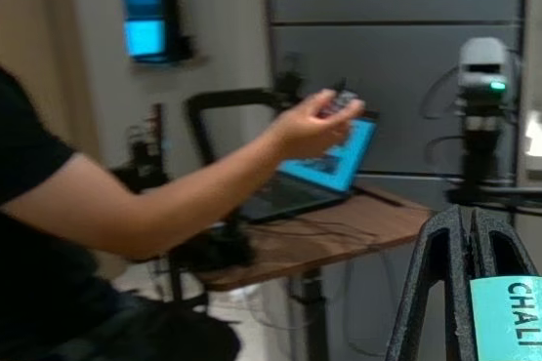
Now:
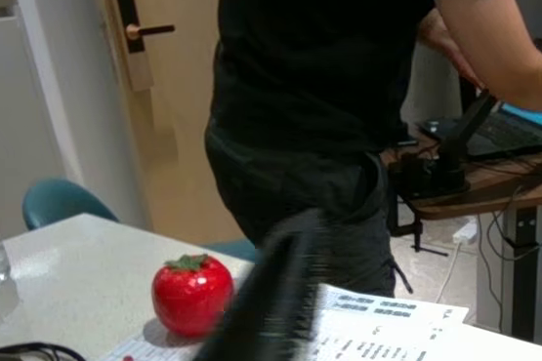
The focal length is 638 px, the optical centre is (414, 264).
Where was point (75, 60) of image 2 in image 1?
out of view
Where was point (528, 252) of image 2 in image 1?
[318, 309]
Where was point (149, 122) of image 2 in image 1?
out of view
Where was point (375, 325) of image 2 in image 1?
out of view
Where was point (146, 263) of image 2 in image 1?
out of view
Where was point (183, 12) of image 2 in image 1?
out of view
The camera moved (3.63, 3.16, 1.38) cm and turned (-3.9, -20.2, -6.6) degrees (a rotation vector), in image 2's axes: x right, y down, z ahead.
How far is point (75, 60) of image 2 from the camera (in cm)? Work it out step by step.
Same point in image 1: out of view, so can't triangulate
Estimated depth ≈ 217.5 cm
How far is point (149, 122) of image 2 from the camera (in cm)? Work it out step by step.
Same point in image 1: out of view, so can't triangulate
Estimated depth ≈ 241.1 cm
